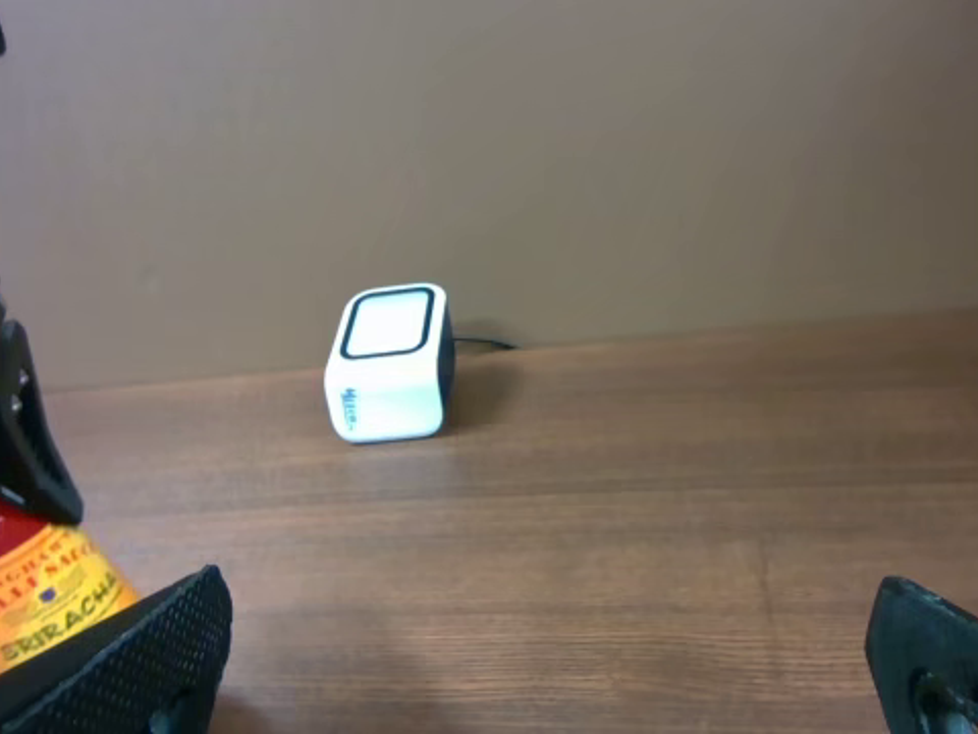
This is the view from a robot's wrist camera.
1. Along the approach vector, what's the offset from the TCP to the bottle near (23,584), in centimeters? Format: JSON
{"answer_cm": 10.6}
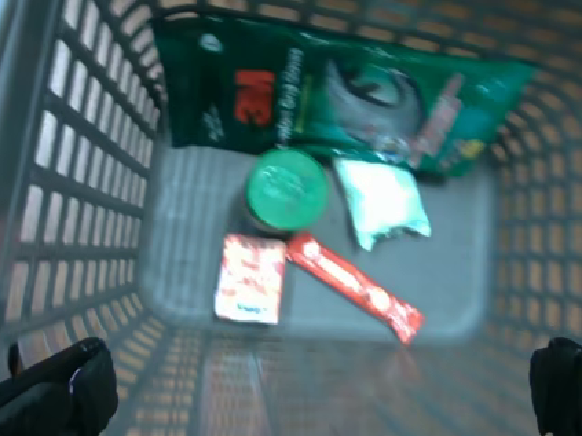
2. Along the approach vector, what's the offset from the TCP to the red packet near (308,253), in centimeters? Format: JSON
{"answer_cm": 29.4}
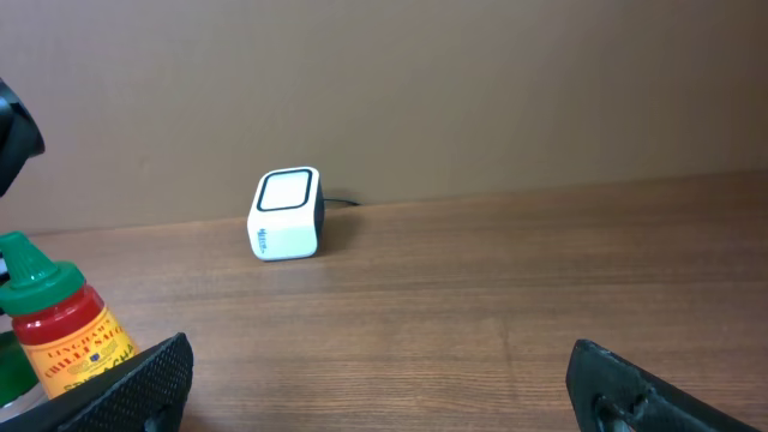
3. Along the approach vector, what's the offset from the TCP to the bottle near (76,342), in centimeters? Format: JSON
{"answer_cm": 10.7}
